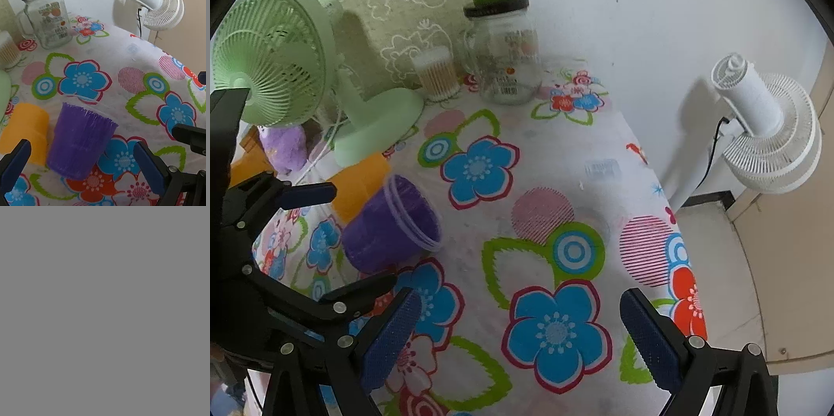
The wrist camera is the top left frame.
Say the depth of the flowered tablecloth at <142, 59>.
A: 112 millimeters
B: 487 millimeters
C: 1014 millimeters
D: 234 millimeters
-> D
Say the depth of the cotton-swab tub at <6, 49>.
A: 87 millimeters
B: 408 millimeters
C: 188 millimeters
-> C
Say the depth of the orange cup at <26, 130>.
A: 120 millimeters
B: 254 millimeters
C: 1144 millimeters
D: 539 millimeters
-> A
